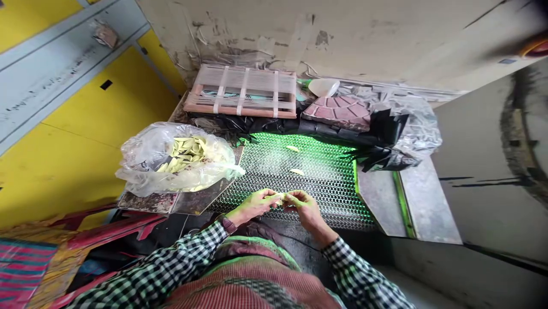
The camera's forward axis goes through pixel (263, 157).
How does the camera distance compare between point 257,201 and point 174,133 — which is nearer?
point 257,201

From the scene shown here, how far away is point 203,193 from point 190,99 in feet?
1.180

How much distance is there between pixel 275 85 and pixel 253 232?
2.103 feet

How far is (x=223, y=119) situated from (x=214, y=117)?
0.084 feet

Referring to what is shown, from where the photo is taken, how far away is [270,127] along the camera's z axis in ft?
1.264

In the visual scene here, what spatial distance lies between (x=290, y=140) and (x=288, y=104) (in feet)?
0.688

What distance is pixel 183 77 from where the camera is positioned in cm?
50.7

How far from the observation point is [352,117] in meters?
0.374

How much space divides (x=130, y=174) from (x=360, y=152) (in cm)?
65.1

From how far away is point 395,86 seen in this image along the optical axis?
1.456 ft

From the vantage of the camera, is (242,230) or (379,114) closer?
(379,114)

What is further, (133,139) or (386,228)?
(386,228)

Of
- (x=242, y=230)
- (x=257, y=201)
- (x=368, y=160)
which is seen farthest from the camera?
(x=242, y=230)

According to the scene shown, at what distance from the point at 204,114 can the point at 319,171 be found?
0.464 metres

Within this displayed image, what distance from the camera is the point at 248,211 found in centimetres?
32.6

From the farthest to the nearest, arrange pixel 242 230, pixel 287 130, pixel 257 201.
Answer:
pixel 242 230 → pixel 287 130 → pixel 257 201

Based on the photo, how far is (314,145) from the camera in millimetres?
560

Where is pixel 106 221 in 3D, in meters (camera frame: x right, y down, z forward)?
(-1.215, 0.660, 1.043)

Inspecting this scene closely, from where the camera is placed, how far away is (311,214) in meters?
0.330

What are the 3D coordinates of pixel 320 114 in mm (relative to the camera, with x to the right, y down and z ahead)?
(160, -156, 372)

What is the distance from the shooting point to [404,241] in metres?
0.882

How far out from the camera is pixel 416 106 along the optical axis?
430 millimetres

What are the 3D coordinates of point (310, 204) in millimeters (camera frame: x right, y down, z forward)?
(124, 162, 350)
